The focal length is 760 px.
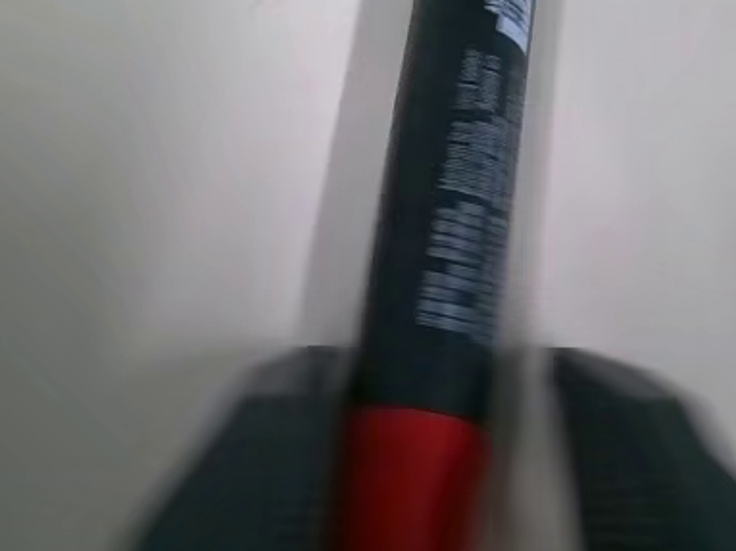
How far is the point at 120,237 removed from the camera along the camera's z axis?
108 millimetres

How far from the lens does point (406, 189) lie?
0.097 m

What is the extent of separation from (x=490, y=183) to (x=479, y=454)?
0.034 m

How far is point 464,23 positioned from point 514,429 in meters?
0.055

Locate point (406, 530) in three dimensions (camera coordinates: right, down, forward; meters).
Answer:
(0.004, 0.028, 0.083)

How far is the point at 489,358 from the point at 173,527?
4.5 cm

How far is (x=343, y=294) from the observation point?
0.107 metres

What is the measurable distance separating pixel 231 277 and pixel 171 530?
0.048m

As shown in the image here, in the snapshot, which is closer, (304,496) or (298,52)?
(304,496)

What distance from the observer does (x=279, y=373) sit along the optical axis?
3.33 inches

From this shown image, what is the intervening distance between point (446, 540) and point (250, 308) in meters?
0.041

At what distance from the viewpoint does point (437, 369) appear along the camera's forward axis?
89mm

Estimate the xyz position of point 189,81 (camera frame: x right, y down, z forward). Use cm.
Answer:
(-2.7, -3.0, 11.8)

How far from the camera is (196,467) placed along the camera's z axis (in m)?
0.068

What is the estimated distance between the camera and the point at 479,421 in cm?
9.0

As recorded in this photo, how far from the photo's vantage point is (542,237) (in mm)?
112

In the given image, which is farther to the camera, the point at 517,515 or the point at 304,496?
the point at 517,515

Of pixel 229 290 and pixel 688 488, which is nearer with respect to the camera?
pixel 688 488

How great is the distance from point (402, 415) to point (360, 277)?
2.7cm

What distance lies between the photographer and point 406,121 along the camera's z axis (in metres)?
0.102

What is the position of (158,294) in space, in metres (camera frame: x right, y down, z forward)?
(-0.029, 0.003, 0.105)
